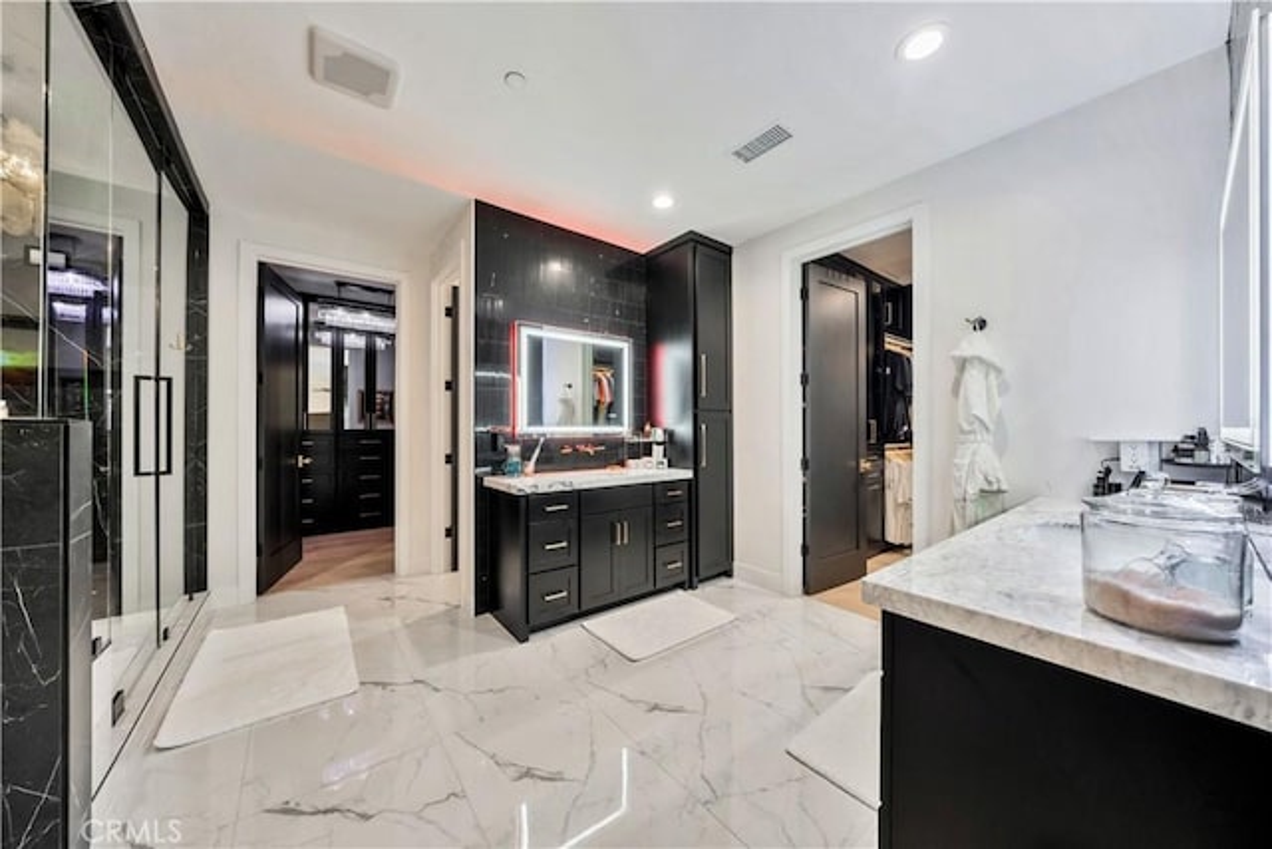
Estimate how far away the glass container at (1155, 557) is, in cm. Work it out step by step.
Endpoints: (1081, 566), (1249, 566)
True size ≈ 23.6 cm
Size in pixels = 1249 − 1081 = 168 px
Focal length ≈ 460 px
Depth = focal length × true size / size in pixels = 460 × 23.6 / 168 = 64.6 cm
